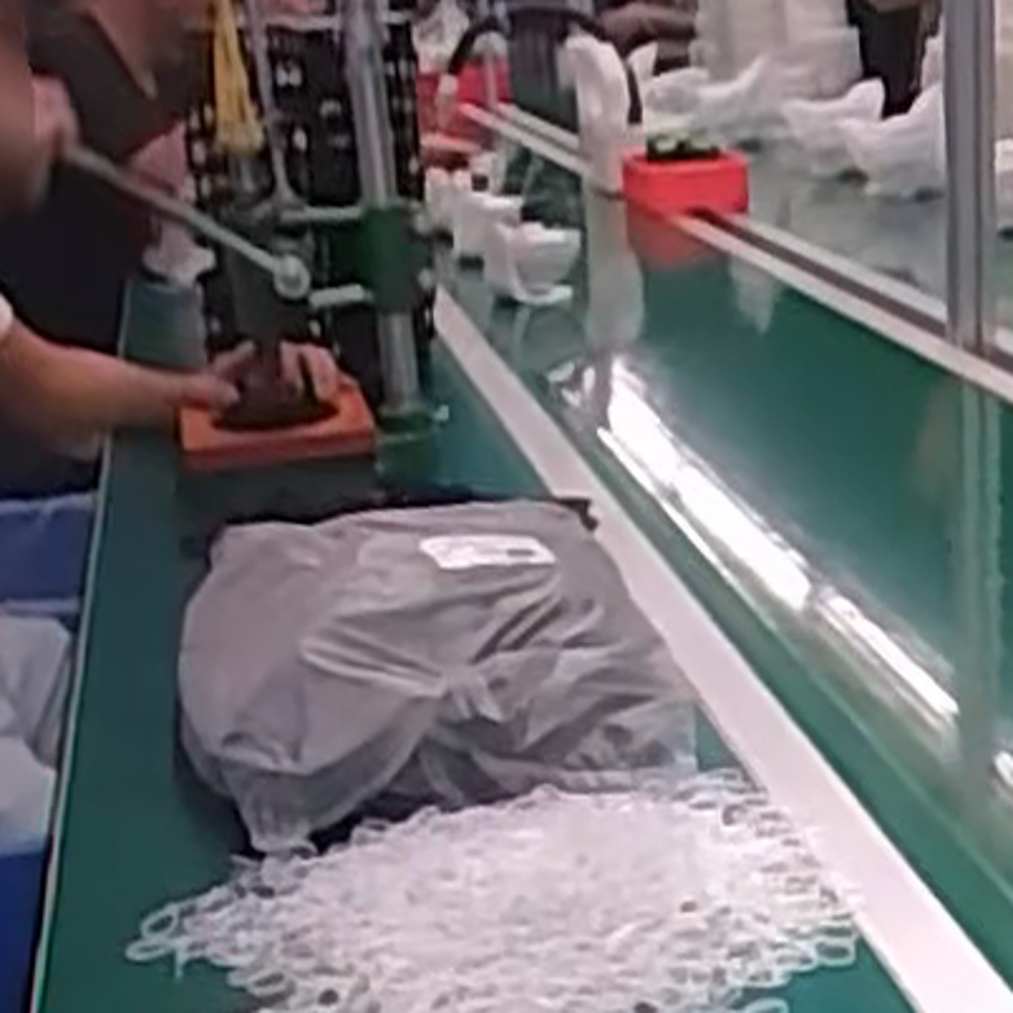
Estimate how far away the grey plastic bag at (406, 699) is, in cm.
108.2
